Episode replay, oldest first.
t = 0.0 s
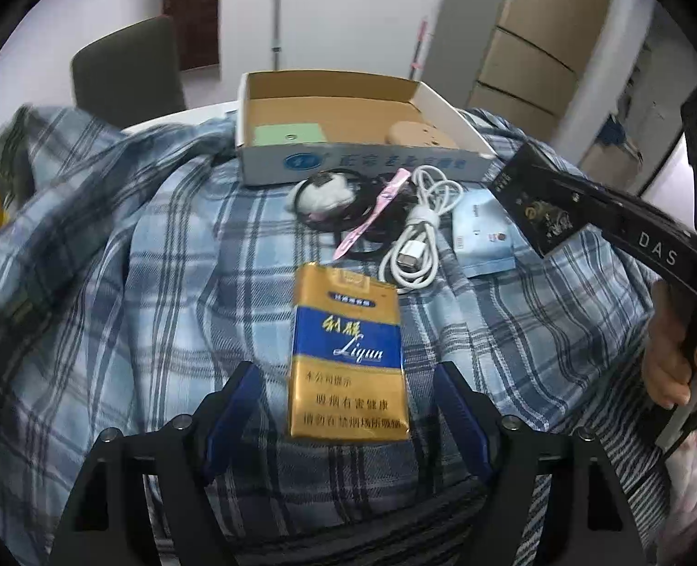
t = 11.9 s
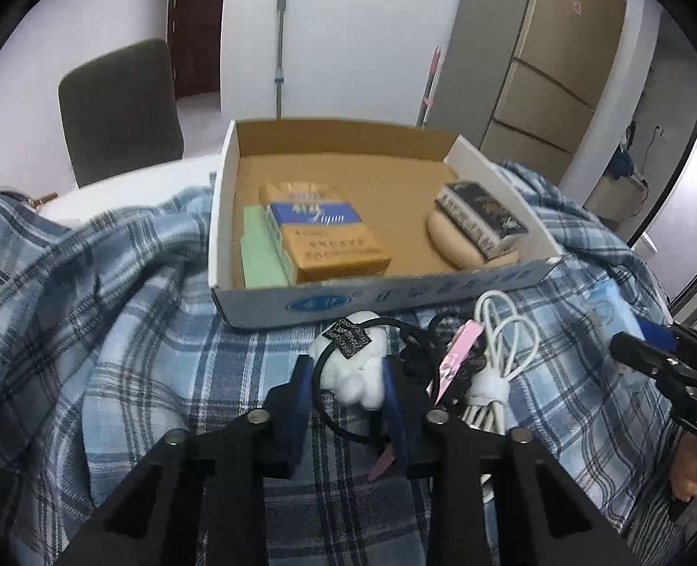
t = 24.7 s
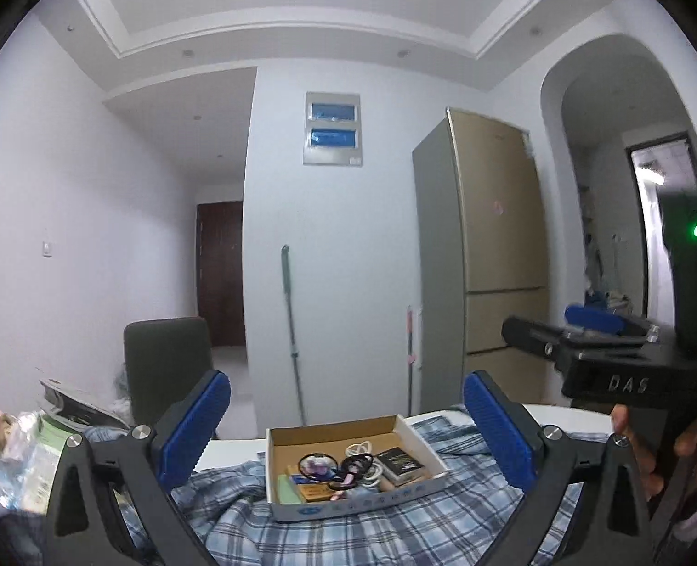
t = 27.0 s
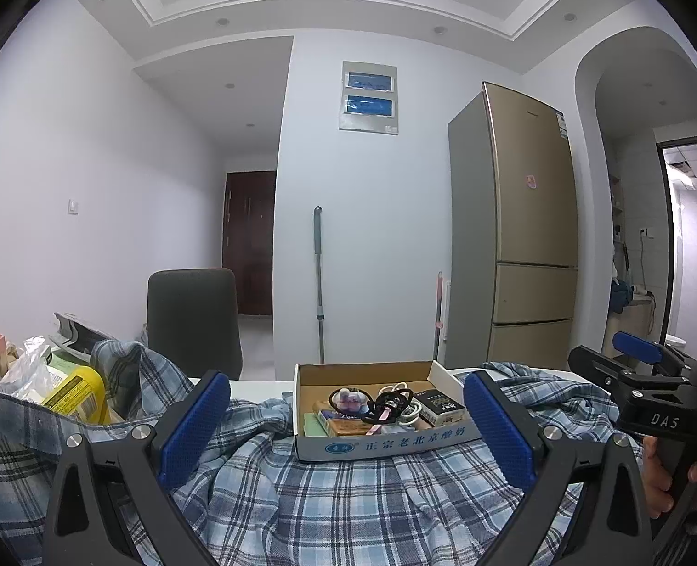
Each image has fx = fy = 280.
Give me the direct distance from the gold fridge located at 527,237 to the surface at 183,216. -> Approximately 303 cm.
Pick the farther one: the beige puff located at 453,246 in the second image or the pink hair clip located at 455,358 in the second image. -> The beige puff.
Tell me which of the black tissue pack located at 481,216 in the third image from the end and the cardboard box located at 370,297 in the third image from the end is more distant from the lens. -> The black tissue pack.
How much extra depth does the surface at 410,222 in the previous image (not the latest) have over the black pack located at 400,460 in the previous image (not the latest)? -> Approximately 118 cm.
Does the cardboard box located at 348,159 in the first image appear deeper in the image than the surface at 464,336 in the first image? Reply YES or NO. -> YES.
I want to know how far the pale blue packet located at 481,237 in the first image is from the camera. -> Approximately 17 cm.
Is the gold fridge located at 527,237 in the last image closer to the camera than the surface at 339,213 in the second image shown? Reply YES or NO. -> NO.
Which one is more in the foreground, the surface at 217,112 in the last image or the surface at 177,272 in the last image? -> The surface at 177,272 in the last image.
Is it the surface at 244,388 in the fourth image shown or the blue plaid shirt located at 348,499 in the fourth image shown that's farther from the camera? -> The surface at 244,388 in the fourth image shown.
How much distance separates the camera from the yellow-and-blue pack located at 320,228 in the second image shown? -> Approximately 15 cm.
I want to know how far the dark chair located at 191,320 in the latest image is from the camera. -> Approximately 91 cm.
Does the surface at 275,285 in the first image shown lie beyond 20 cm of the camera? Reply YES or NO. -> NO.
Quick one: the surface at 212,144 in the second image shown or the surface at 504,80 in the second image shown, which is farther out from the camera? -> The surface at 212,144 in the second image shown.
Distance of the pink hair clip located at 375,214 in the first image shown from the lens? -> Approximately 18 cm.
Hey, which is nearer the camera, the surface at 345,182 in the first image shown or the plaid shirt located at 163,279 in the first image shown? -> The plaid shirt located at 163,279 in the first image shown.
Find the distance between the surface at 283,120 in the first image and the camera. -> Approximately 26 cm.
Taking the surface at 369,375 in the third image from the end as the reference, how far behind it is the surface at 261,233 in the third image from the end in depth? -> Approximately 6 cm.
